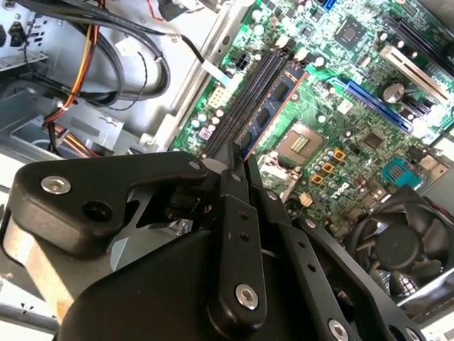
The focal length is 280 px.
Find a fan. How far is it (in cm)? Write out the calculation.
Pixel: (404, 239)
Endpoints: (377, 209), (434, 279)
Apparent size = sqrt((434 - 377)^2 + (279 - 209)^2) = 90 px
True size ≈ 8.8 cm
Distance = focal length * true size / apparent size = 280 * 8.8 / 90 = 27.4 cm
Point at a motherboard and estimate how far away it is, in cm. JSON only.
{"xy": [335, 89], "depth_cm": 27.9}
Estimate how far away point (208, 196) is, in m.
0.111
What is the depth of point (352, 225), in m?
0.353
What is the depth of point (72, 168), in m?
0.077
